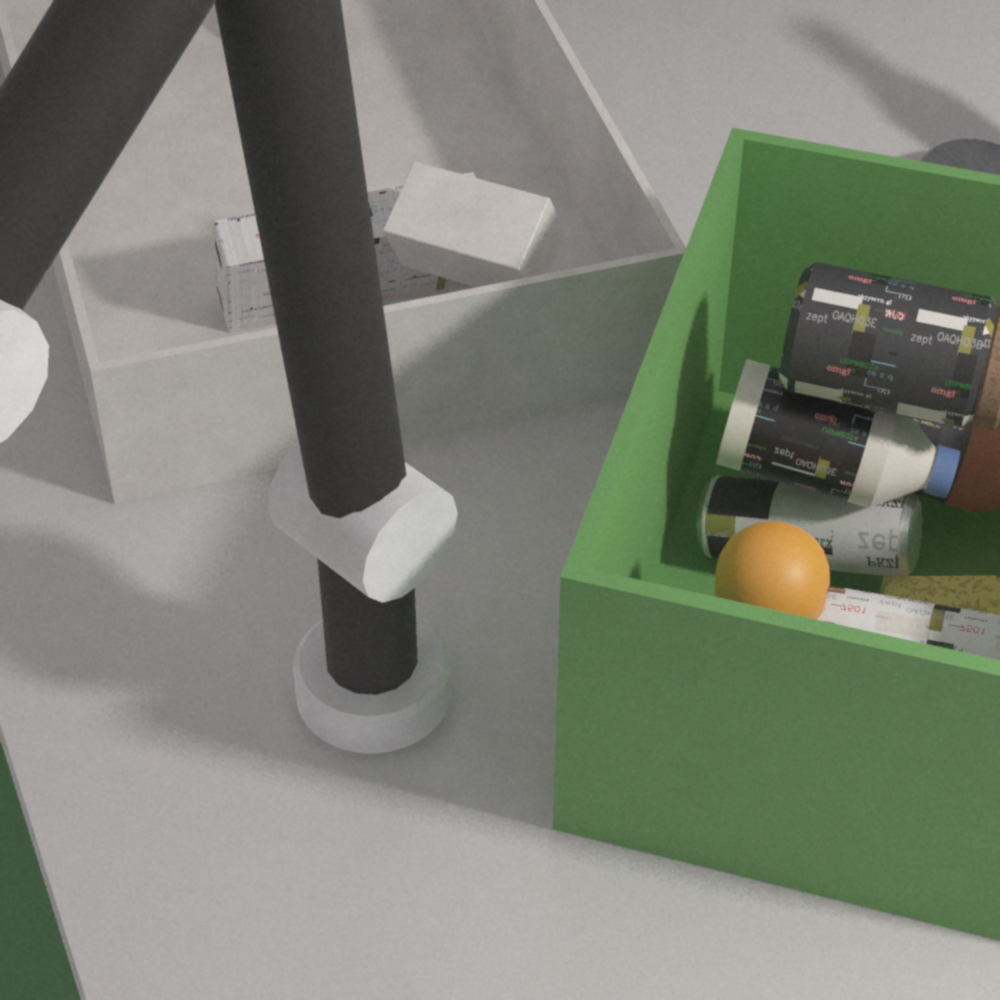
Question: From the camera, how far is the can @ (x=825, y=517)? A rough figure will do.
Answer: About 135 cm.

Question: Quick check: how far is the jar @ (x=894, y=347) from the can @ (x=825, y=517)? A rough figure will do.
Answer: About 15 cm.

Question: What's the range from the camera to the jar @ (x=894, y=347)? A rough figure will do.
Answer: About 124 cm.

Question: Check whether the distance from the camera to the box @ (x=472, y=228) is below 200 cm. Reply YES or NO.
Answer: YES.

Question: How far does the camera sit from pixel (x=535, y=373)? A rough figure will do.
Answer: About 149 cm.

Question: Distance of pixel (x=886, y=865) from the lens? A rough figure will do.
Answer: About 121 cm.

